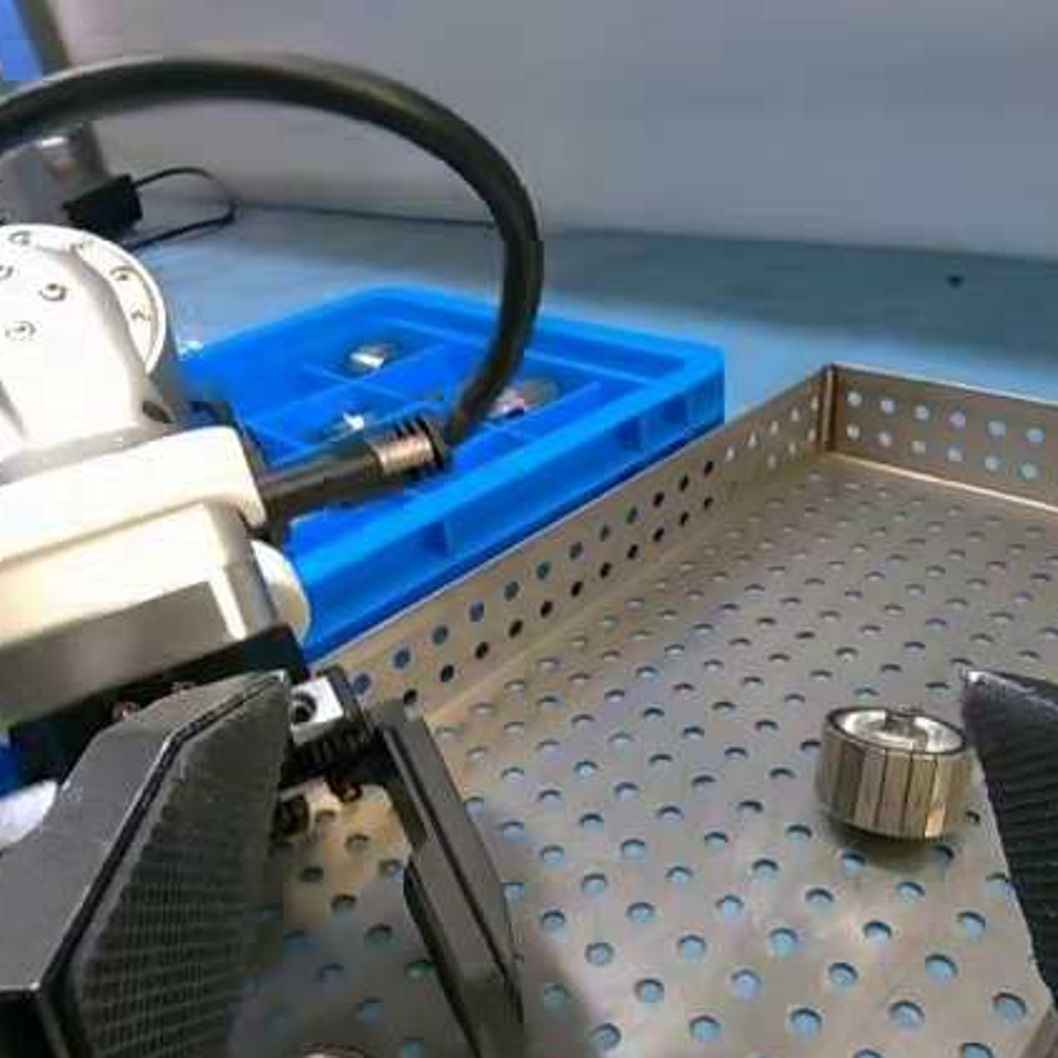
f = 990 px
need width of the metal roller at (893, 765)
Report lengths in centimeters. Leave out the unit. 3
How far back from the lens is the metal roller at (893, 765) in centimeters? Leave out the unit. 22
